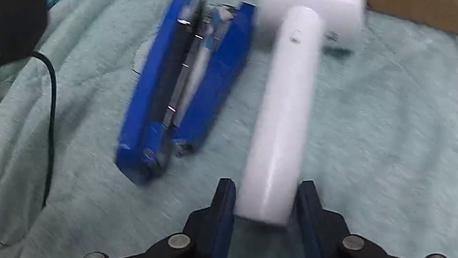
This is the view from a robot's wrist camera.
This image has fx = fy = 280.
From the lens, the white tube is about 11cm away.
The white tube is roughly 2cm across.
